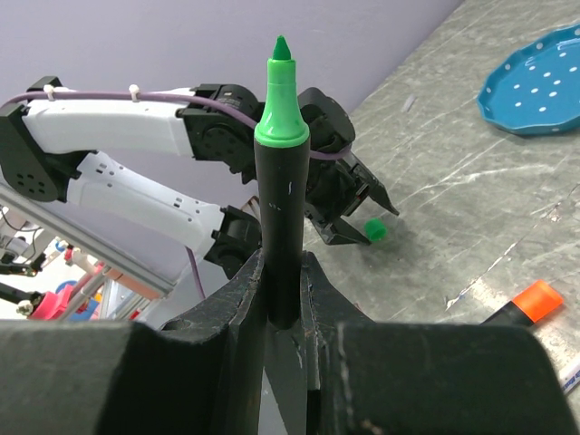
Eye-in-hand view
distance between the green marker at <281, 133> and the green cap at <375, 230>: 43 cm
width of the orange cap at <538, 299> in scene: 3 cm
farther target (the orange cap at <538, 299>, the green marker at <281, 133>): The orange cap
